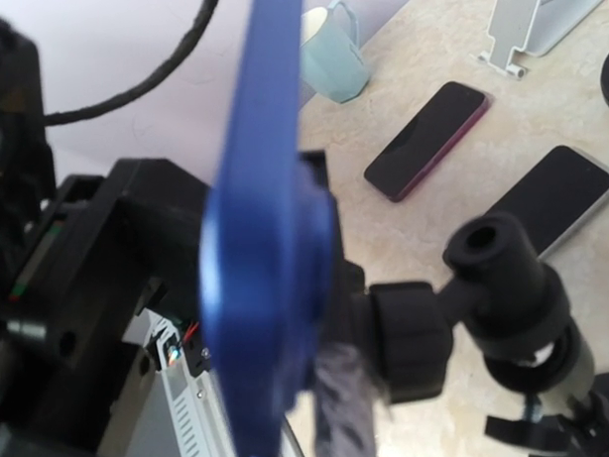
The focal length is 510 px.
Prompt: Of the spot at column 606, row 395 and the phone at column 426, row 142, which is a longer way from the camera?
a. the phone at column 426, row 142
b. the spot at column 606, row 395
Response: a

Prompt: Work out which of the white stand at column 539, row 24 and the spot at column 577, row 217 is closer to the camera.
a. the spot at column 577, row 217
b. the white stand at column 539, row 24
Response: a

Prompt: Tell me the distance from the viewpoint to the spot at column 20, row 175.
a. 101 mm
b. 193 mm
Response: a

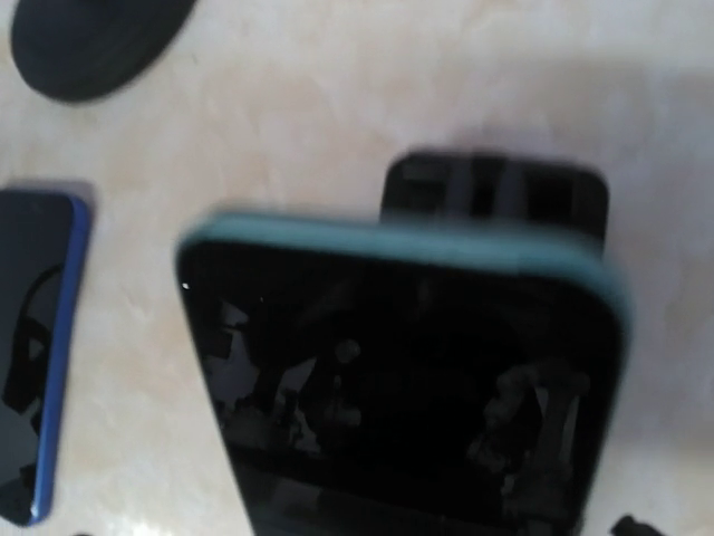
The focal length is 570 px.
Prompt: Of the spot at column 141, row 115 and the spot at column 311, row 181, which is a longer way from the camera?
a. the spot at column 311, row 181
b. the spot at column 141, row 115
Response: b

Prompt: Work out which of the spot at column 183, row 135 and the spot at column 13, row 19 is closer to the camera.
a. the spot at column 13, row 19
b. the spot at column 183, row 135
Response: b

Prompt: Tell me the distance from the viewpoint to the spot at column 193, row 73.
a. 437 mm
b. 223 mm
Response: b

